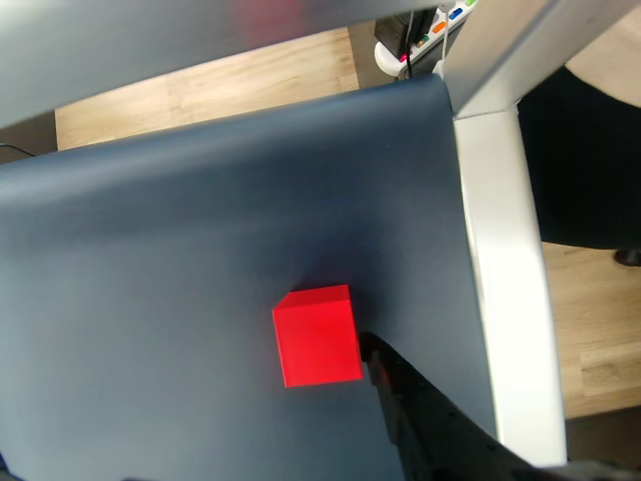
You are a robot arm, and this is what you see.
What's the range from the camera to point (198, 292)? 13.1 centimetres
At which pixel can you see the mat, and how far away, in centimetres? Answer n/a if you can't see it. (200, 250), 12.9 centimetres
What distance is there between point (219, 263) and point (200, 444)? 10.5 centimetres
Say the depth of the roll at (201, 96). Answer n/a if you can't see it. n/a
